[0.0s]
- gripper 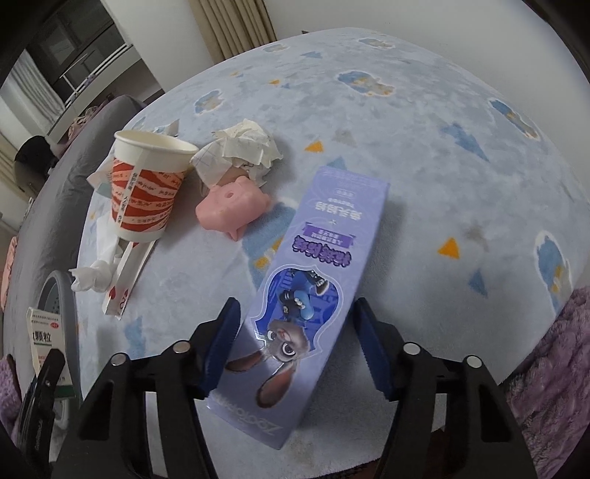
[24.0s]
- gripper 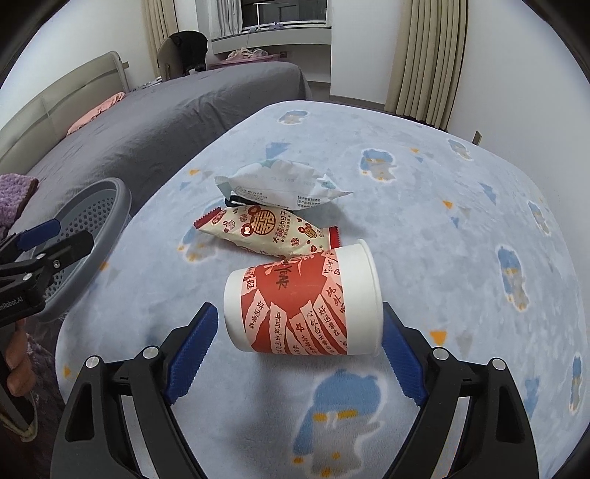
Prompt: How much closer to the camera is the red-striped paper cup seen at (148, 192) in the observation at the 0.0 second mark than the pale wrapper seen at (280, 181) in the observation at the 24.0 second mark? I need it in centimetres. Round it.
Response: 4

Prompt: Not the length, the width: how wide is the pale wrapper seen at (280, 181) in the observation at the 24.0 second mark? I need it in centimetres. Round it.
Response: 4

